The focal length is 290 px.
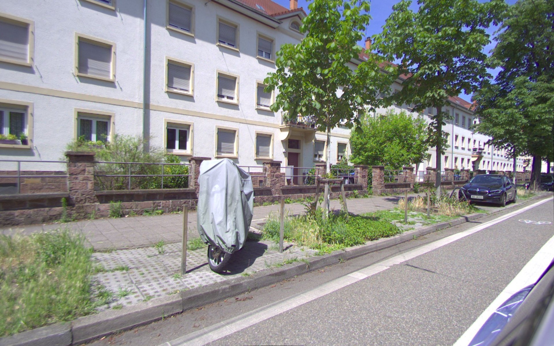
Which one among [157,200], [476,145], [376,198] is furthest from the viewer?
[476,145]

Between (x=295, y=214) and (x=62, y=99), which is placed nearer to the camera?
(x=295, y=214)

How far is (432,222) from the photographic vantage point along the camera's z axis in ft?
25.6

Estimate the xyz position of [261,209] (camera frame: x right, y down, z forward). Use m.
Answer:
(-0.39, 1.23, 9.14)

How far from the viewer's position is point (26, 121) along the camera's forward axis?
10828mm

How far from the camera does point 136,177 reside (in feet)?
27.9

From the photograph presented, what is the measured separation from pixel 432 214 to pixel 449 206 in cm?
66

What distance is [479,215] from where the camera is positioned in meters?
9.93

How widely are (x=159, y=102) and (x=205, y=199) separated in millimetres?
11284

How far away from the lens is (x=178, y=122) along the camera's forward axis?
1445cm

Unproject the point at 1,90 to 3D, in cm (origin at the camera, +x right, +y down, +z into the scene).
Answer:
(-972, -272, 1024)

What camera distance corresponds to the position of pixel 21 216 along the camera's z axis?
6078mm

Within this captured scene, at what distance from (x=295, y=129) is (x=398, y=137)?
9101 mm

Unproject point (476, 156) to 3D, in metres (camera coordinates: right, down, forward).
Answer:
(31.13, -1.97, 43.92)

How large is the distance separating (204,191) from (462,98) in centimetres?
6067

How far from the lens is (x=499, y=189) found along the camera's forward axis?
13.0 metres

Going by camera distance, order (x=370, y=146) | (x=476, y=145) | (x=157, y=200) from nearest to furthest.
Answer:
(x=157, y=200) < (x=370, y=146) < (x=476, y=145)

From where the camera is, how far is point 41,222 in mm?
6320

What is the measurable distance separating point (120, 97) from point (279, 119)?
367 inches

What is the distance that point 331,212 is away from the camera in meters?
7.71

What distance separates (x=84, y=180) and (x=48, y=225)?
1258 millimetres

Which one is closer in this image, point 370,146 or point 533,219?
point 533,219

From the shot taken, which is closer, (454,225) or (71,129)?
(454,225)
